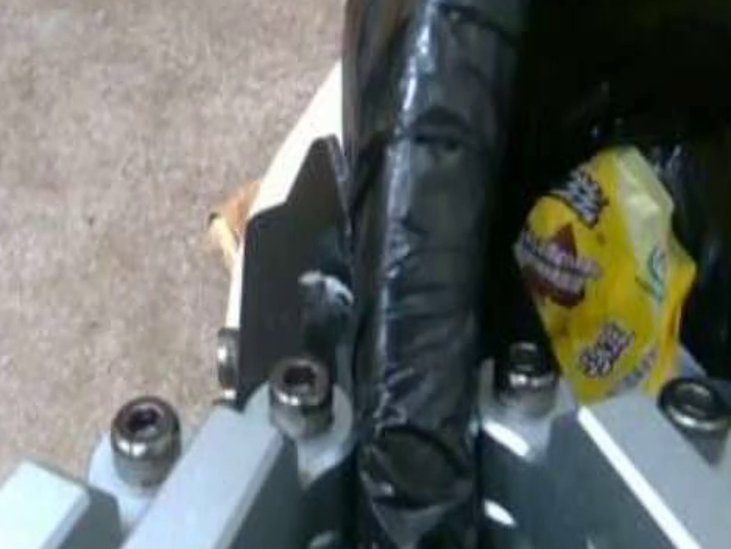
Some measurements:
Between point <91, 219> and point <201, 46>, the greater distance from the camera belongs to point <201, 46>.
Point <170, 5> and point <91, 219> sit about 193 mm from each other.
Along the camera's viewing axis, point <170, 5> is 635 mm out.
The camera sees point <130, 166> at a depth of 536 mm.
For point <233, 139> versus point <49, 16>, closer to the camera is point <233, 139>.
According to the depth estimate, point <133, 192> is 521 mm from the camera.
